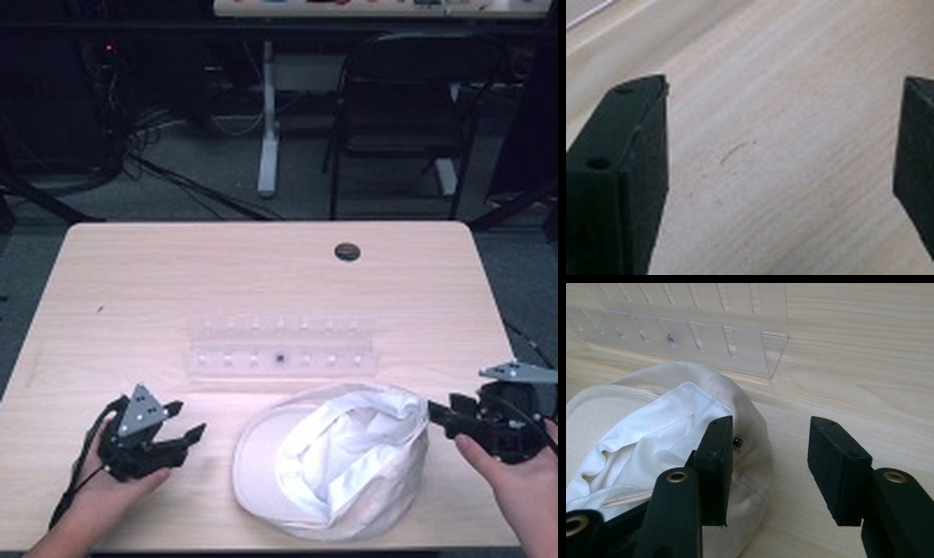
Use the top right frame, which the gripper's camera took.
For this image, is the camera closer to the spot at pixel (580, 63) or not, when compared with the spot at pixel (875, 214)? No.
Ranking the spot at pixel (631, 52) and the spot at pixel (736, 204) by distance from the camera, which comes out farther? spot at pixel (631, 52)
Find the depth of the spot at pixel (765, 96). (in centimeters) 16.7
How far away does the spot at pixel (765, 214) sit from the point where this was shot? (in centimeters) 14.7
